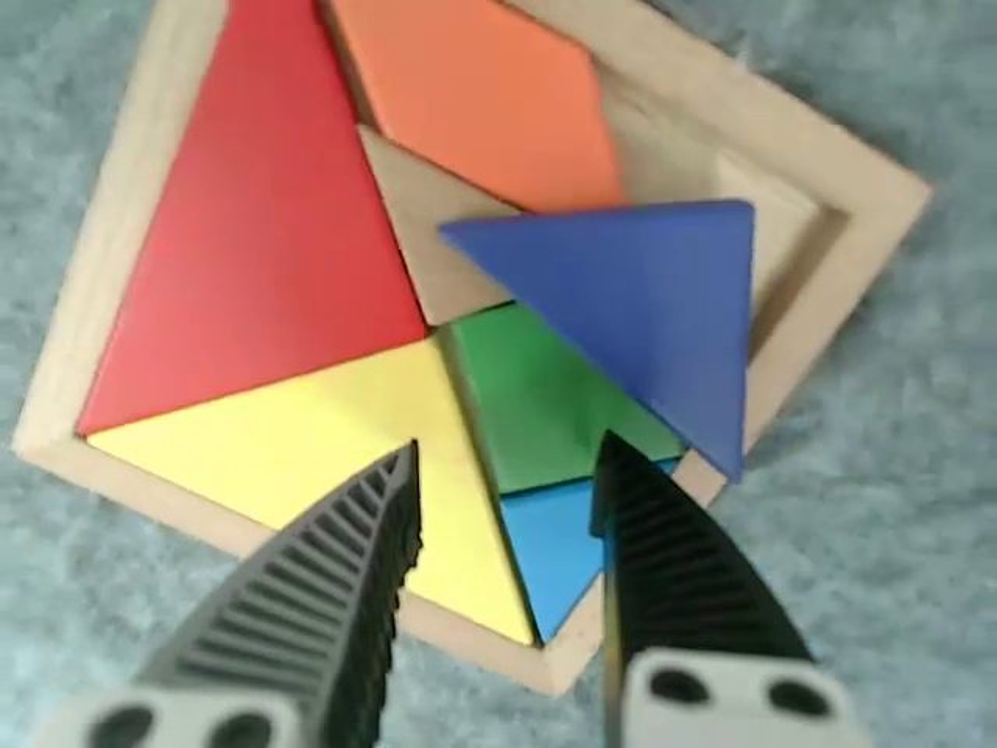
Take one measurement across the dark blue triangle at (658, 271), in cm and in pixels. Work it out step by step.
Actual size ~ 3.0 cm
Opposite edges: (587, 356), (717, 201)
Size in pixels = sqrt((717 - 587)**2 + (356 - 201)**2) = 202 px
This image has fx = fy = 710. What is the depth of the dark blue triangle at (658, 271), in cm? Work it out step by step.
Distance from the camera = focal length * actual size / size in pixels = 710 * 3.0 / 202 = 10.5 cm
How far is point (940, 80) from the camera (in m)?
0.104
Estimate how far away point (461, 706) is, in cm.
17.0
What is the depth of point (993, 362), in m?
0.123
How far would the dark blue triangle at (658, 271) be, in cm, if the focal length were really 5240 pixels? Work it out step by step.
Distance from the camera = focal length * actual size / size in pixels = 5240 * 3.0 / 202 = 77.8 cm
